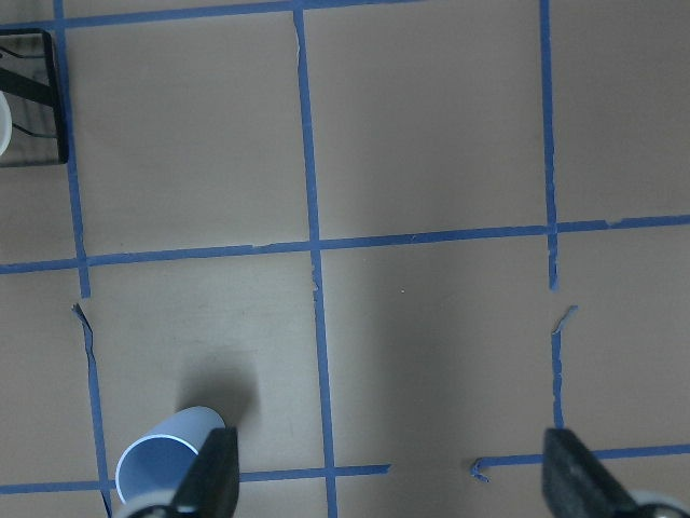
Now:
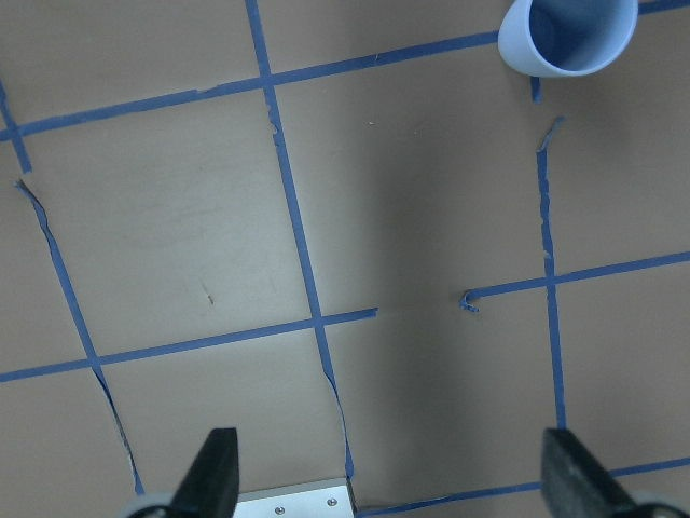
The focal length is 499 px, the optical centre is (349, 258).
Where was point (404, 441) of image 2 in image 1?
out of view
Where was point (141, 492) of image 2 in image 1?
out of view
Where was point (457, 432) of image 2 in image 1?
out of view
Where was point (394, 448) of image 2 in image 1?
out of view
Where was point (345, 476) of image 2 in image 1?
out of view
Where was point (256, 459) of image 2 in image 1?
out of view
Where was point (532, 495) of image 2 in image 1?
out of view
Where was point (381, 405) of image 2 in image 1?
out of view
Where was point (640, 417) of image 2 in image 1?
out of view
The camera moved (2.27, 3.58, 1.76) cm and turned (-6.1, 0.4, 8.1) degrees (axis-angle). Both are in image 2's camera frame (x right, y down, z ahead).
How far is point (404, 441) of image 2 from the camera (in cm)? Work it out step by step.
Same point in image 1: out of view, so can't triangulate
Depth by eye ~ 54.3 cm
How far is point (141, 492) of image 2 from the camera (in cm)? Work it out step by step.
Same point in image 1: out of view, so can't triangulate
Depth by eye ~ 55.0 cm
